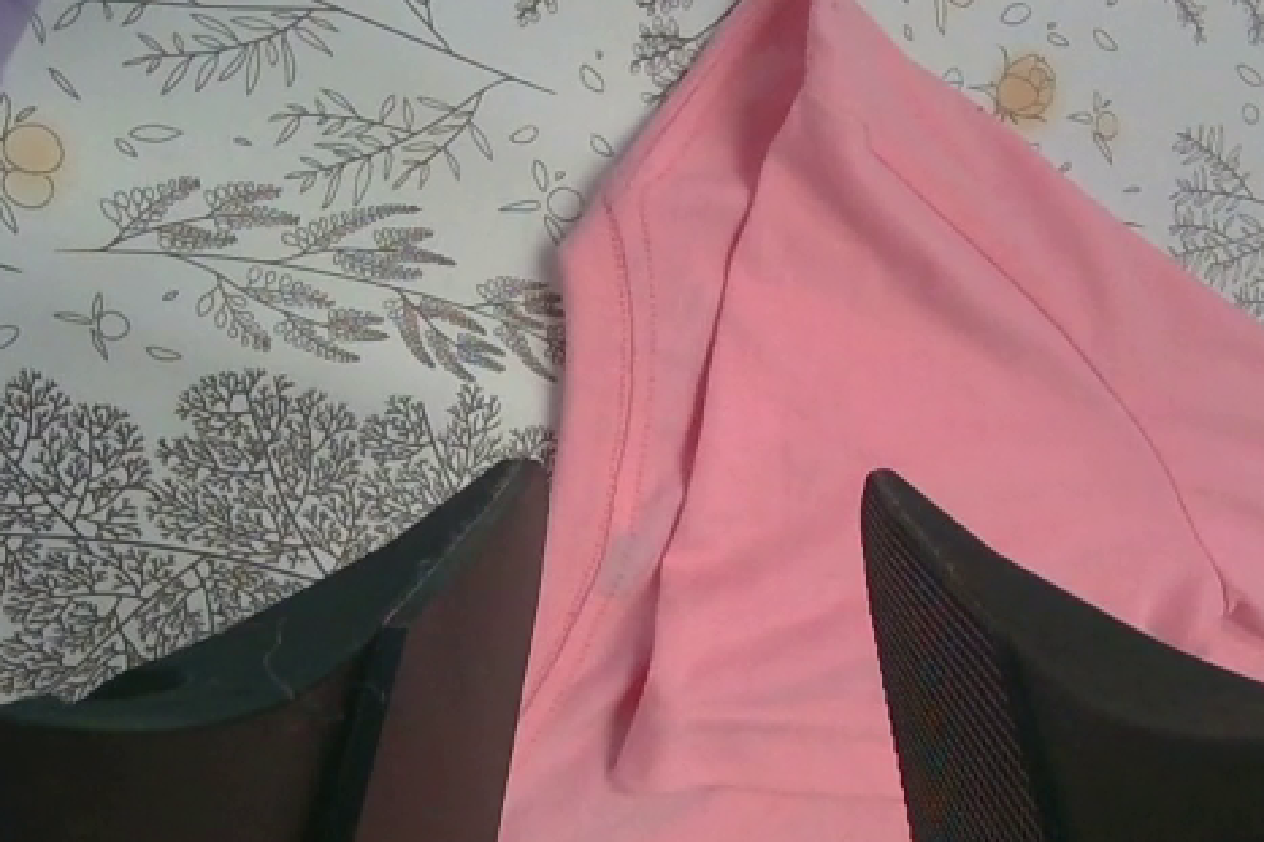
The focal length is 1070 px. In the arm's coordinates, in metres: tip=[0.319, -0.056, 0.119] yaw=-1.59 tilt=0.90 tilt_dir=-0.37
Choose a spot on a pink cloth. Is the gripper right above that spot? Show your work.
Pink cloth: pixel (829, 277)
Where the gripper would land: (521, 416)
Offset right in the image ≈ 0.074 m
Offset up in the image ≈ 0.032 m
Image right, in the arm's axes = (cos(yaw), sin(yaw)) = (cos(-1.59), sin(-1.59)) = (-0.019, -1.000)
Image up, in the arm's axes = (-sin(yaw), cos(yaw)) = (1.000, -0.019)
Move = offset right × image right + offset up × image up = 0.074 × (-0.019, -1.000) + 0.032 × (1.000, -0.019) = (0.031, -0.075) m
New position = tip + move = (0.319, -0.056) + (0.031, -0.075) = (0.350, -0.131) m
Length of the move = √(0.031² + (-0.075)²) = 0.081 m
Lined up (within 0.02 m)? 0.081 ≥ 0.02, so no
